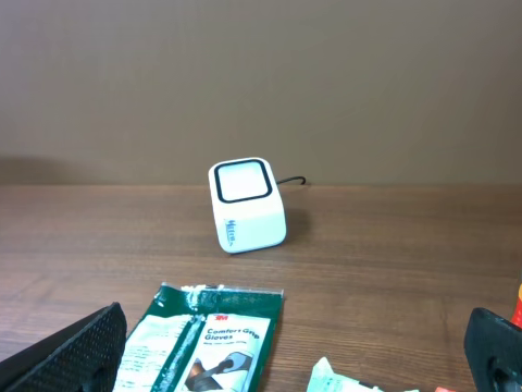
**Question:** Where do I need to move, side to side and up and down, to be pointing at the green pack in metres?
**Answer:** left: 0.088 meters, down: 0.180 meters

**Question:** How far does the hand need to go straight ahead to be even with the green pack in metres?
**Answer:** 0.157 meters

